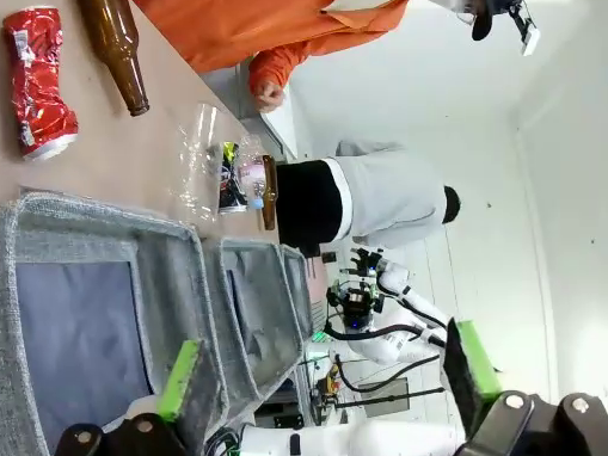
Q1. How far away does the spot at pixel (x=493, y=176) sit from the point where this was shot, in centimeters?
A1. ~350.4 cm

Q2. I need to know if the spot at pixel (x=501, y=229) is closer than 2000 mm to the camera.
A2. no

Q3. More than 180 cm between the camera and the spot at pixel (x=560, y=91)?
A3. yes

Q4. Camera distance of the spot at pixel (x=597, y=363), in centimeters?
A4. ~248.0 cm

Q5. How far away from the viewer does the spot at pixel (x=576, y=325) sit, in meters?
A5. ~2.780 m

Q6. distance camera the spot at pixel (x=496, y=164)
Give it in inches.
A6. ~138.4 in

